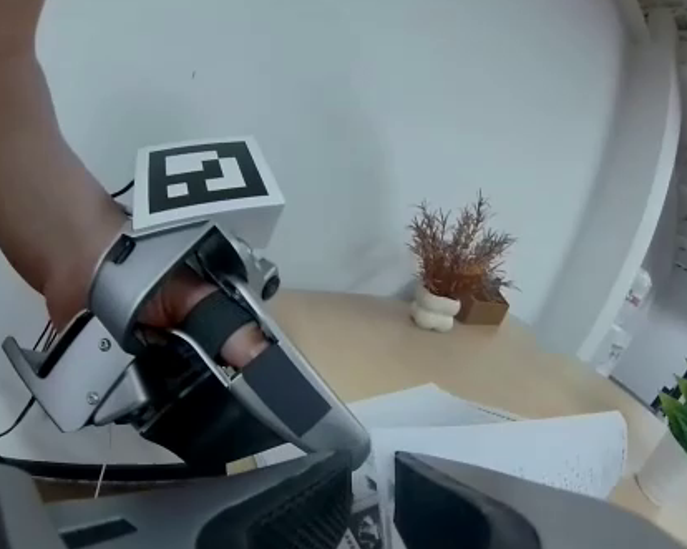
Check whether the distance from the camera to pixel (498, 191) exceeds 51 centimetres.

yes

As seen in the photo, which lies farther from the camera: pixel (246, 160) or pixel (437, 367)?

pixel (437, 367)

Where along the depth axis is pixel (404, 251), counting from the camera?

65.9 centimetres

